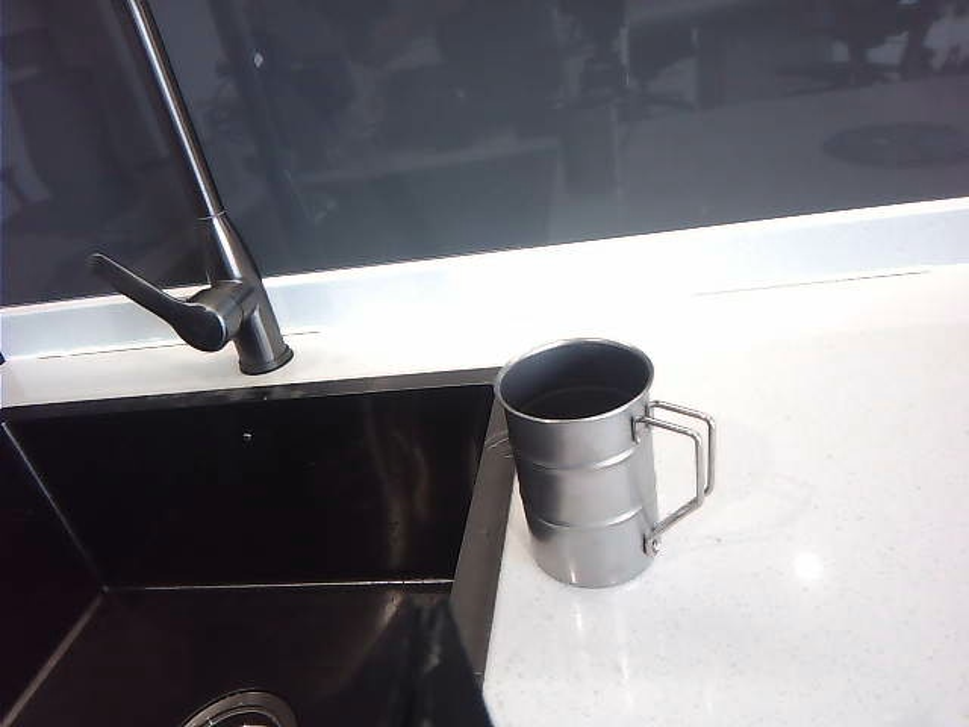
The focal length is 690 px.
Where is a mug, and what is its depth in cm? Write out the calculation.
Position in the image: (573, 397)
Endpoints: (588, 340), (643, 570)
Size in pixels = √((643 − 588)² + (570 − 340)²) = 236 px
Real size ≈ 11.9 cm
Depth = focal length × real size ÷ size in pixels = 690 × 11.9 ÷ 236 = 34.8 cm
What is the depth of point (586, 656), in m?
0.32
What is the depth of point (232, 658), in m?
0.59
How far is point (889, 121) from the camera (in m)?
0.54
